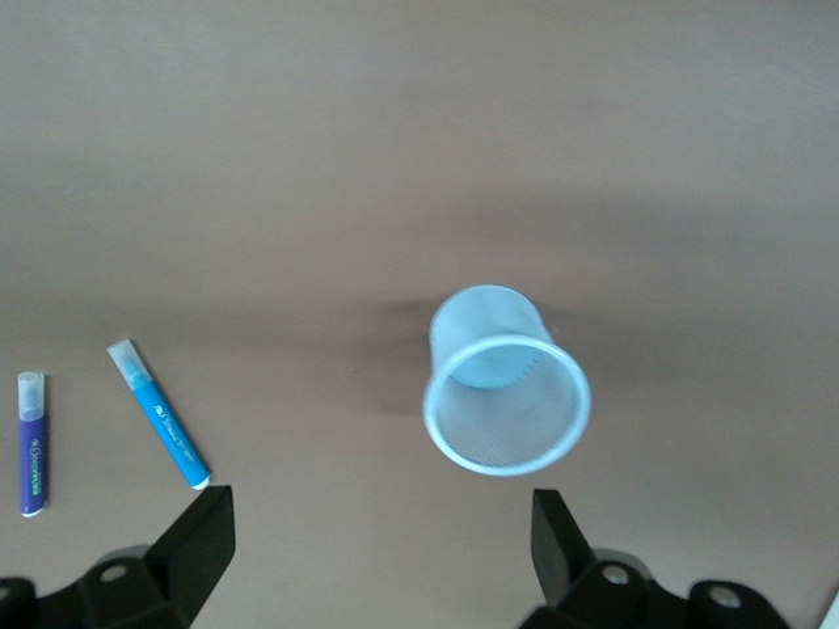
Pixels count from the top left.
tool tip to the blue marker located at <150, 399>: 287 millimeters
the light blue cup sideways correction: 73 millimeters to the right
tool tip to the purple pen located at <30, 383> along axis: 210 millimeters
the purple pen lateral side vs the fingertips: left
